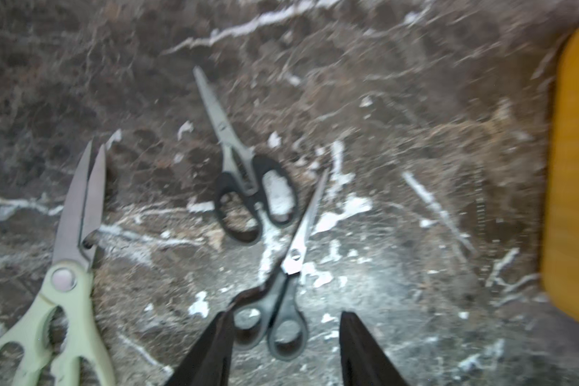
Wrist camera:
[request] Would the gripper have to move left or right to meet the small black scissors @ [233, 181]?
[reply] left
[request] Up or down, in the image from the gripper's camera, to point the fingers at the small black scissors @ [233, 181]?
[reply] up
[request] How far off is the small black scissors @ [233, 181] from whoever took this picture? Report lengths in inches.
[reply] 6.5in
